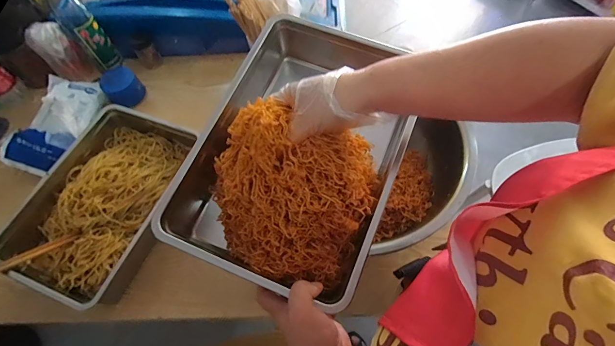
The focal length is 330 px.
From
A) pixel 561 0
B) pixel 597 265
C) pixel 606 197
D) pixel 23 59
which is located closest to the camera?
pixel 597 265

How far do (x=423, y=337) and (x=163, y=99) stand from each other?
2.393 feet

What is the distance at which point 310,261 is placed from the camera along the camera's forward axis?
1.179ft

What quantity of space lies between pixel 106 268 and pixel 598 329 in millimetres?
610

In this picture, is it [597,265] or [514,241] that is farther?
[514,241]

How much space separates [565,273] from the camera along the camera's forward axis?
166mm

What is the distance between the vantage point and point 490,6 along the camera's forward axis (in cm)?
214.5

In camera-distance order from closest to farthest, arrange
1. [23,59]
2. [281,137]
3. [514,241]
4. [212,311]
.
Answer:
[514,241], [281,137], [212,311], [23,59]

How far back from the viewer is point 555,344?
15.7 cm

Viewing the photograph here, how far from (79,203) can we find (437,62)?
0.612 meters

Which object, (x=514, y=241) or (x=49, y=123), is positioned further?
(x=49, y=123)

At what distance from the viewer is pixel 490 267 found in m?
0.204

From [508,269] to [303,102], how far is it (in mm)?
209

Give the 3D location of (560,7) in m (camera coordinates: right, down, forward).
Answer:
(1.580, -1.031, 2.022)

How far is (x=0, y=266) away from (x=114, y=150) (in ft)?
0.816

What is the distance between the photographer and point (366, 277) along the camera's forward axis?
21.25 inches

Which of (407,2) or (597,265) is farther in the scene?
(407,2)

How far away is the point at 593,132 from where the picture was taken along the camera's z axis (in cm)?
24.2

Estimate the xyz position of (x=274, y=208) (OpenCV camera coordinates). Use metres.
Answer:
(-0.034, 0.037, 0.349)

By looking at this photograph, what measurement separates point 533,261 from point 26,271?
740 millimetres

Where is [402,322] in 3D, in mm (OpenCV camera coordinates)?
(62, 97, 216)

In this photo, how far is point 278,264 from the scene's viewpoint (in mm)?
362

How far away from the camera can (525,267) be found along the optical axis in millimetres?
193
